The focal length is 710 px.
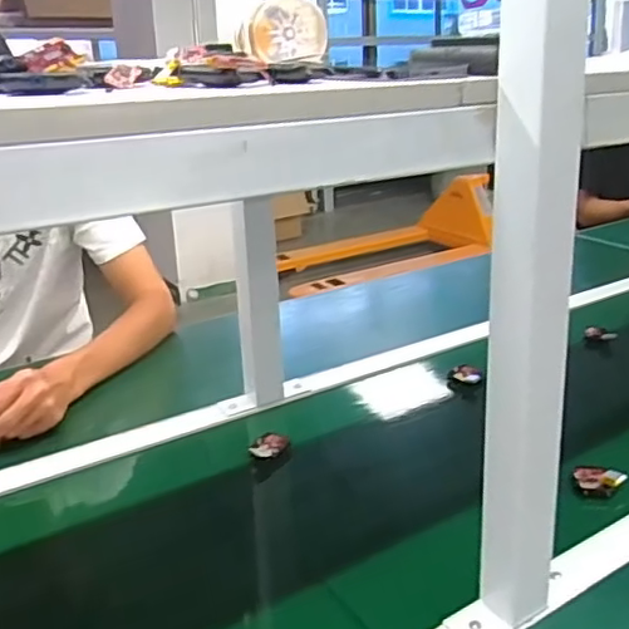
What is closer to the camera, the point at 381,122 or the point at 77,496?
the point at 381,122

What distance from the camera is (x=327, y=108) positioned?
0.39 metres

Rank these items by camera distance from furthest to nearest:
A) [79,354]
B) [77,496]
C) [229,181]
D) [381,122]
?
[77,496] → [79,354] → [381,122] → [229,181]

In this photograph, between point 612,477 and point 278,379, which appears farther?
point 278,379

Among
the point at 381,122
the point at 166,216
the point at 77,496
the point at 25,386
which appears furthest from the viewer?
the point at 166,216

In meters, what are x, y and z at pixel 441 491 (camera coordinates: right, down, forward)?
(0.160, 0.221, 0.897)

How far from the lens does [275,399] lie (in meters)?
0.91

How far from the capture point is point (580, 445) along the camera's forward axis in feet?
3.37

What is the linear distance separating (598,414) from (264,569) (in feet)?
1.69

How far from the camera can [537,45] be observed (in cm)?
40.8

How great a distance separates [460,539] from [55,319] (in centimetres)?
71.5

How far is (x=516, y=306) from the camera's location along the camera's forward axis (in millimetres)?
476

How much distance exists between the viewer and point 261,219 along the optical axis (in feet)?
2.70

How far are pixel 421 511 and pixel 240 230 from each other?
1.384 ft

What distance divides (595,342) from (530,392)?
573mm

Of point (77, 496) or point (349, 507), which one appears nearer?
point (349, 507)

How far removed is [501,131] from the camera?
45.1 cm

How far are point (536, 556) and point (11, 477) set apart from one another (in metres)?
0.58

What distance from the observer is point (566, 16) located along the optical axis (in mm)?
403

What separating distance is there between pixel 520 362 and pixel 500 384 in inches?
1.05

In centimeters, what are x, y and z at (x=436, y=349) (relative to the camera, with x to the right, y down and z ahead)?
(14.7, 4.2, 84.6)

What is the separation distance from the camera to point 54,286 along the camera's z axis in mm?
1099

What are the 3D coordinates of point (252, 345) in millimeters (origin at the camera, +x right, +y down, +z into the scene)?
(-74, 37, 875)
